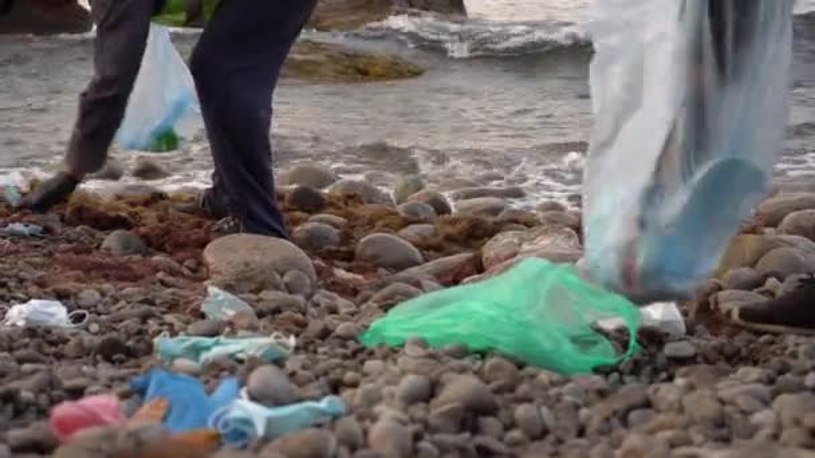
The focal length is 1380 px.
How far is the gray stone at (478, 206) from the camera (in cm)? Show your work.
Endpoints: (455, 206), (507, 206)
True size: about 27.8 cm
Size in pixels = 507 - 455 = 52 px
Depth = focal length * true size / size in pixels = 1380 * 27.8 / 52 = 737.8 cm
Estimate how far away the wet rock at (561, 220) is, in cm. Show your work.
Endpoints: (538, 215), (580, 222)
True size: about 20.9 cm
Size in pixels = sqrt((580 - 538)^2 + (222 - 215)^2) = 43 px
Depth = focal length * true size / size in pixels = 1380 * 20.9 / 43 = 670.7 cm
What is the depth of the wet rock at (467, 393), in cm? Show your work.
Endpoints: (430, 402), (496, 407)
True size: about 13.4 cm
Size in pixels = sqrt((496 - 430)^2 + (407 - 402)^2) = 66 px
Depth = focal length * true size / size in pixels = 1380 * 13.4 / 66 = 280.2 cm
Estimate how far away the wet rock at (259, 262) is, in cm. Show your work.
Endpoints: (206, 266), (309, 257)
True size: about 35.6 cm
Size in pixels = sqrt((309 - 206)^2 + (266 - 257)^2) = 103 px
Depth = focal length * true size / size in pixels = 1380 * 35.6 / 103 = 477.0 cm
